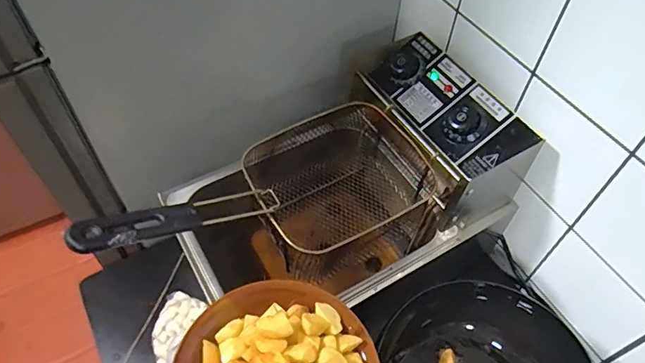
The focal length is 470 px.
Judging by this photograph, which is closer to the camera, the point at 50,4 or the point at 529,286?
the point at 50,4

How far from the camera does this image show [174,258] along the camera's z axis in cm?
77.7

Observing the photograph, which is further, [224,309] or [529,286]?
[529,286]

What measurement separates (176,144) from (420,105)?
381mm

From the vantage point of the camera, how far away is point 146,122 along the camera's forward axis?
705 millimetres

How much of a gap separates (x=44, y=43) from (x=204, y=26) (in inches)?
8.51

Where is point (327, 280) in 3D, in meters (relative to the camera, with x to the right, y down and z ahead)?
(0.006, 0.129, 0.616)

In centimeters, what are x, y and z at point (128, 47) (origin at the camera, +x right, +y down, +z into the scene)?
(-24.9, -17.3, 61.6)

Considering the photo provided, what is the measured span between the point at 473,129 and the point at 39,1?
1.658 ft

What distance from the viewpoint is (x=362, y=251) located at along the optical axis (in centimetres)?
64.3

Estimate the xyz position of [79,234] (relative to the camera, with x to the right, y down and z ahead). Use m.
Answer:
(-0.222, 0.048, 0.435)

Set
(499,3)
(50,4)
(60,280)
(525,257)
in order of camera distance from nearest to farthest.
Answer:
(50,4), (499,3), (525,257), (60,280)

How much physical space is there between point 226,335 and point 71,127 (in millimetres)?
374

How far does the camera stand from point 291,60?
762 mm

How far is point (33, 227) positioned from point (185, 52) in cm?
131.2

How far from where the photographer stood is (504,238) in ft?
2.404

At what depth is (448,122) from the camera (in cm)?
61.8

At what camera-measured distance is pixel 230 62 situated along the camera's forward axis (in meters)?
0.726

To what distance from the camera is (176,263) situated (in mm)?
773

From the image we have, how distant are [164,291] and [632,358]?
0.677 metres

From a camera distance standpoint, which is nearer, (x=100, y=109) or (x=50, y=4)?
(x=50, y=4)

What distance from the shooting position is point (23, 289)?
4.925 ft

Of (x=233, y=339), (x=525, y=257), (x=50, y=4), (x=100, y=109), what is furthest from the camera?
(x=525, y=257)
